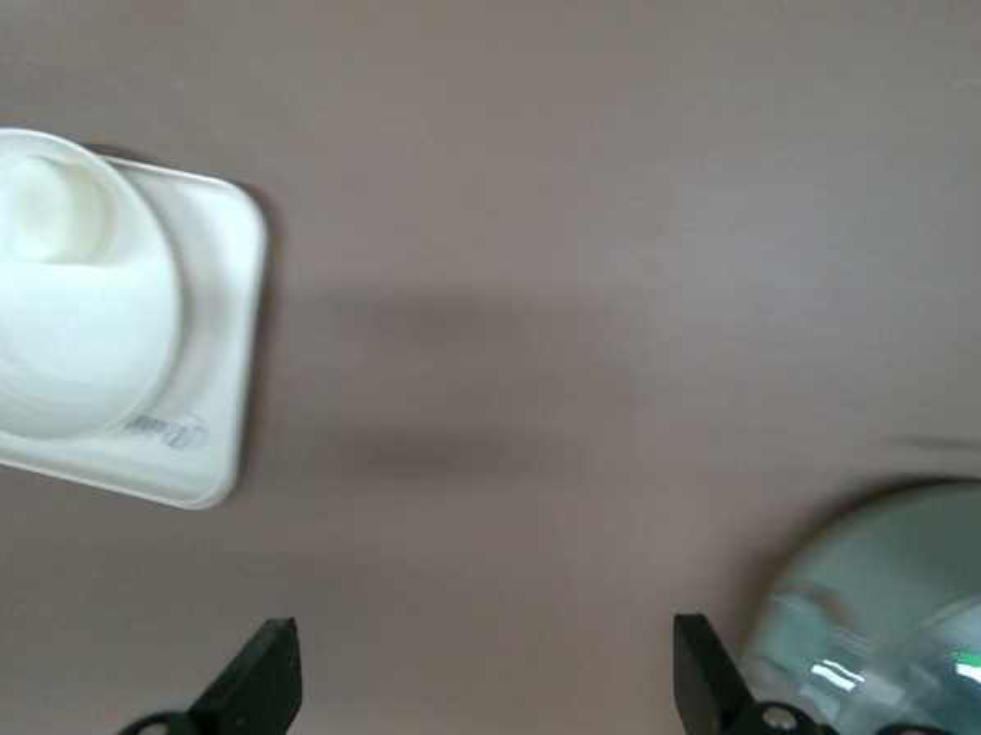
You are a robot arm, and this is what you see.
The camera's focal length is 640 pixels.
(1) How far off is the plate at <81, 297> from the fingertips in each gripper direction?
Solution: 28.8 cm left / 9.5 cm up / 27.5 cm forward
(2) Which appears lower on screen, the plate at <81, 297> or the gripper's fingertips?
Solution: The gripper's fingertips
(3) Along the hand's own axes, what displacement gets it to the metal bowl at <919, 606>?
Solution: 19.2 cm right / 5.2 cm down / 12.0 cm forward
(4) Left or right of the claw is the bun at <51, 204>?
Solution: Left
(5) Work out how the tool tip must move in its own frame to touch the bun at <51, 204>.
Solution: 29.8 cm left / 15.5 cm up / 26.9 cm forward
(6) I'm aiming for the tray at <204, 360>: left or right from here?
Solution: Left
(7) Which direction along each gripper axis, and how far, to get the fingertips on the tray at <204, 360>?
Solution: 20.3 cm left / 5.4 cm up / 26.7 cm forward
